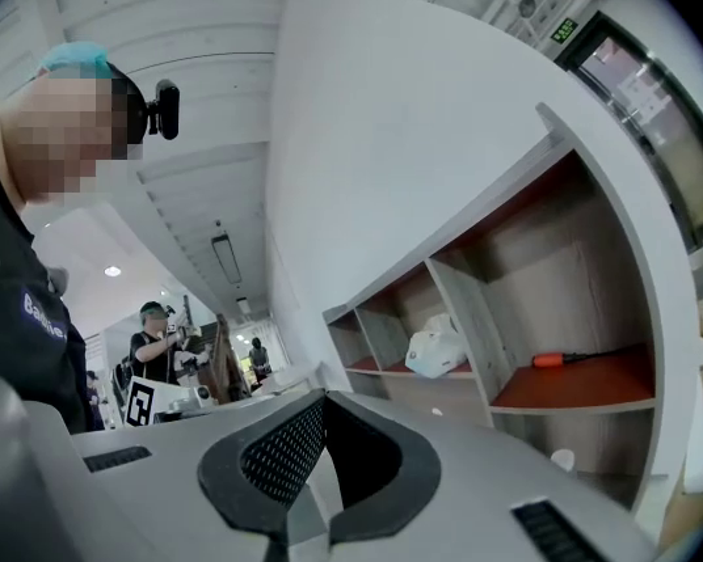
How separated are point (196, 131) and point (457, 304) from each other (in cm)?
185.0

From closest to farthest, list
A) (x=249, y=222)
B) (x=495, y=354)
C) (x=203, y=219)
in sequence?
(x=495, y=354) < (x=203, y=219) < (x=249, y=222)

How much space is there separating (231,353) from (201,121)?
426.9cm

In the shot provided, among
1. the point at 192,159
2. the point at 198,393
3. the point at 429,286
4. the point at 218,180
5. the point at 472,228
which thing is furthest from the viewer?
the point at 218,180

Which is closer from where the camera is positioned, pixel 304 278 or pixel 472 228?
pixel 472 228

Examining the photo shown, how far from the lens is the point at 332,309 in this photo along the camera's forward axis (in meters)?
0.870

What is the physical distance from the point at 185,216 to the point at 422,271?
247.7 centimetres

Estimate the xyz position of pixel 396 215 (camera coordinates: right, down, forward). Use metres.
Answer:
(0.132, -0.188, 0.557)

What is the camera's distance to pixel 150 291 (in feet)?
9.756

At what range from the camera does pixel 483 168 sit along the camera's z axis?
1.043ft

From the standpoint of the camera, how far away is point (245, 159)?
1.543 meters

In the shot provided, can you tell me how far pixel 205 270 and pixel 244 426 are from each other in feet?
12.039

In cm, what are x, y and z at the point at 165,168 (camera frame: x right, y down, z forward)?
(-156.5, -101.0, 115.1)

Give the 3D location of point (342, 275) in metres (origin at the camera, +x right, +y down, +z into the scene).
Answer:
(-0.041, -0.026, 0.959)

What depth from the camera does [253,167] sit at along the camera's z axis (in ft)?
5.472

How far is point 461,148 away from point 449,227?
0.164 m

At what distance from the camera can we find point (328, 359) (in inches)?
62.94

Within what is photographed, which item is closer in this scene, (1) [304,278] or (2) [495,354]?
(2) [495,354]

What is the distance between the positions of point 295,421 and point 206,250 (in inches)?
124.79

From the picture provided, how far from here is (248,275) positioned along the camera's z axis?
3694mm

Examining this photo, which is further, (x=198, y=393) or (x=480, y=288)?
(x=480, y=288)

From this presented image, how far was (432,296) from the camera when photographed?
0.506 meters

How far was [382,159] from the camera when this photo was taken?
20.92 inches
